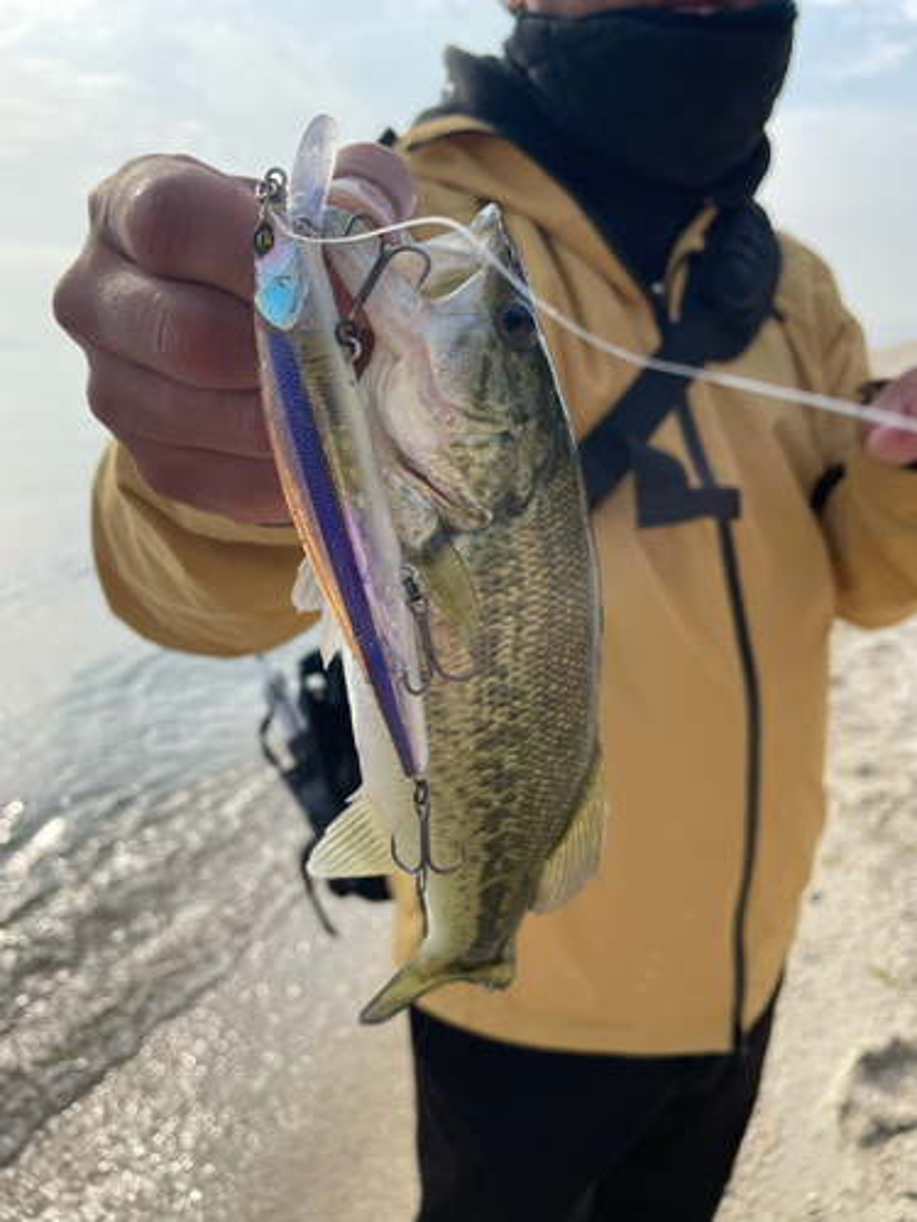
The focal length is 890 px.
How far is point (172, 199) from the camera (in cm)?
17.9
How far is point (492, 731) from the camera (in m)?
0.209
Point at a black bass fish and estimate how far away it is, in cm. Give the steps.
Pixel: (480, 609)
Edges: (473, 228), (495, 983)
Size in pixels = √((495 − 473)² + (983 − 228)²) = 755 px
True size ≈ 17.0 cm
Depth = focal length × true size / size in pixels = 890 × 17.0 / 755 = 20.0 cm
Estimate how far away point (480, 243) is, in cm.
18.9
